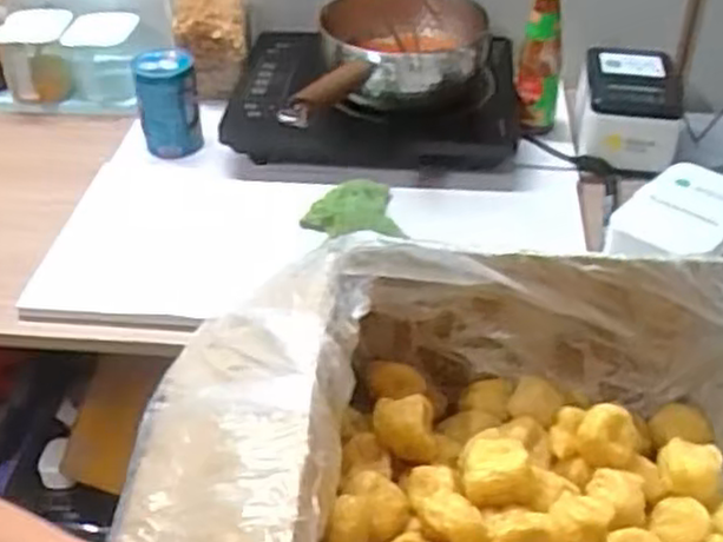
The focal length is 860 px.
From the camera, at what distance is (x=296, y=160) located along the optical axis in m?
1.016

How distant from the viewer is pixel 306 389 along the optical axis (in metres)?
0.530

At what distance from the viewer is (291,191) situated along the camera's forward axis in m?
1.015

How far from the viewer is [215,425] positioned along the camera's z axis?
54.0 cm

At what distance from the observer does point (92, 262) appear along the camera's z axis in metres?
1.054

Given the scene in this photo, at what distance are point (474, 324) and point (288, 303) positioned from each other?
0.175m

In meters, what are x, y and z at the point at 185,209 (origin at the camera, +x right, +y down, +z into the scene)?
(-0.212, -0.075, 1.036)

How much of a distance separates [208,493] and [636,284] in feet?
1.167

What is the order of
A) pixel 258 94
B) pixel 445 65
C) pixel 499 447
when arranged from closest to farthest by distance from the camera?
1. pixel 499 447
2. pixel 445 65
3. pixel 258 94

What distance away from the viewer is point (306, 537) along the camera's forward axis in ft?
1.509

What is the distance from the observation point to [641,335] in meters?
0.693

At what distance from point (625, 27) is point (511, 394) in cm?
63.3

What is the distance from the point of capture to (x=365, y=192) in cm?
94.7

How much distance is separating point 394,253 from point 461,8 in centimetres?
58.9

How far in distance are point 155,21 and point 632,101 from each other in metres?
0.643

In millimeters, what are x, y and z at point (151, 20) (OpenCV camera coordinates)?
(-289, -344, 1179)

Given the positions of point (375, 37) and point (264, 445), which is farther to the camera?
point (375, 37)

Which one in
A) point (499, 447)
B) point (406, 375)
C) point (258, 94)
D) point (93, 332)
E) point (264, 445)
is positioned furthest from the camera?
point (258, 94)

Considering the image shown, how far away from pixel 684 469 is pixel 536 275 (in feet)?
0.576

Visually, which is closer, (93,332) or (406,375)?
(406,375)

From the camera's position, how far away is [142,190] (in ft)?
3.421

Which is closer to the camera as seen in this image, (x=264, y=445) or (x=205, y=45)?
(x=264, y=445)

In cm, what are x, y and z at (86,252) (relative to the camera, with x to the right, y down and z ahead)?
(-33.7, -2.2, 105.4)
